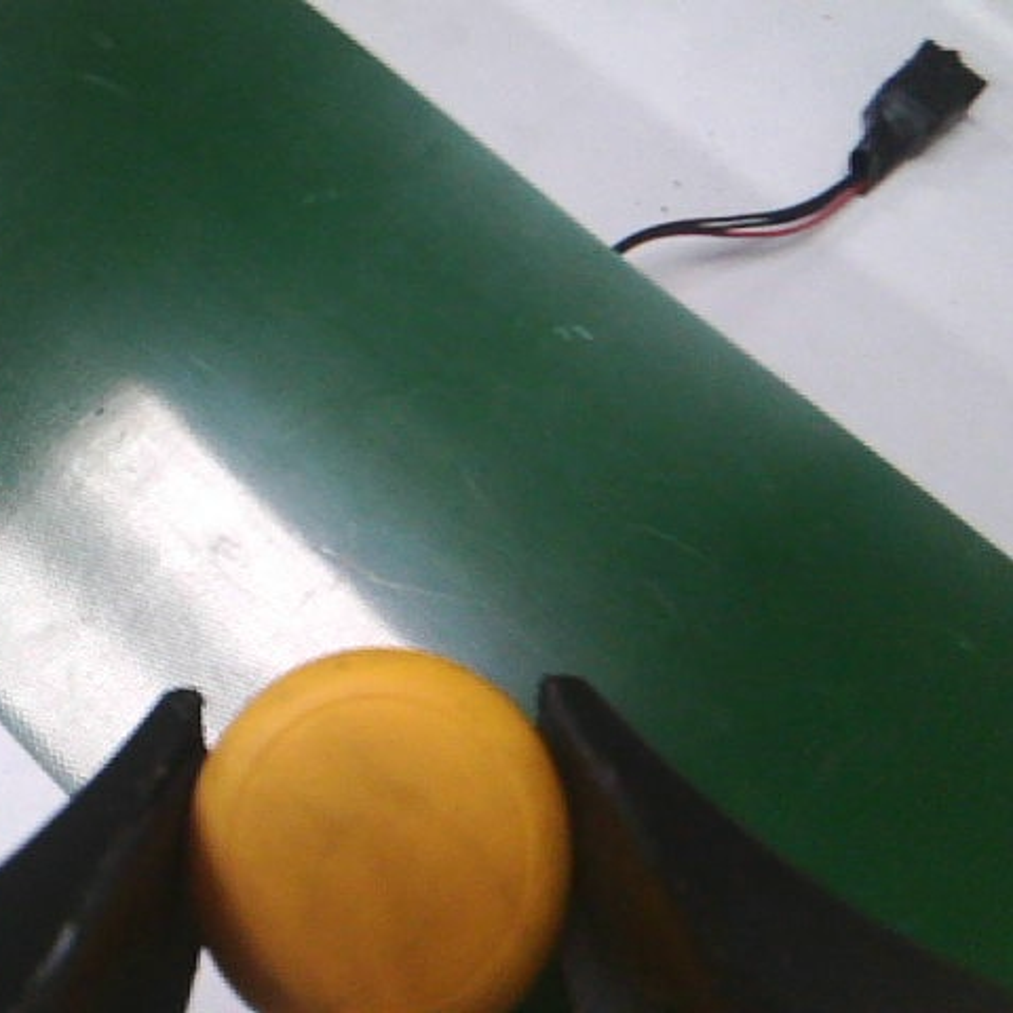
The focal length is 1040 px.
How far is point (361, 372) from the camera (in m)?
0.206
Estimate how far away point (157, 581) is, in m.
0.198
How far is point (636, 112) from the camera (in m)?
0.295
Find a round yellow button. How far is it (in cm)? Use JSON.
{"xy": [380, 859], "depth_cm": 9.4}
